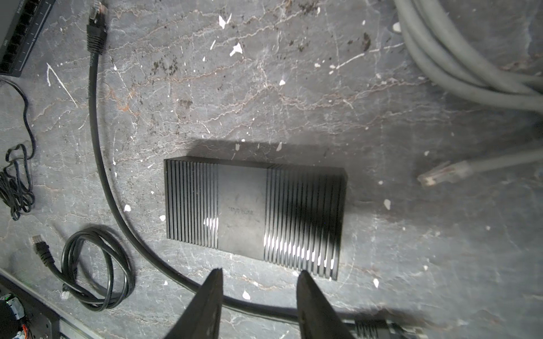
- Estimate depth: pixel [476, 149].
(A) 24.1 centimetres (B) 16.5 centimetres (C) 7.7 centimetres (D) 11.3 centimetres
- D
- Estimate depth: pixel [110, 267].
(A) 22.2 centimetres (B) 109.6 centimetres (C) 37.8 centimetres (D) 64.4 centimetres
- A
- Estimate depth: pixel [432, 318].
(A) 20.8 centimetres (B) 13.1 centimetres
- B
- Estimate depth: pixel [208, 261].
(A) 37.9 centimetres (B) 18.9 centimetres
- B
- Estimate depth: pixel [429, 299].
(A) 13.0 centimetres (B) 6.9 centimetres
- A
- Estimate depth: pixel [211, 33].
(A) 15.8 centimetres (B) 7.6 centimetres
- A
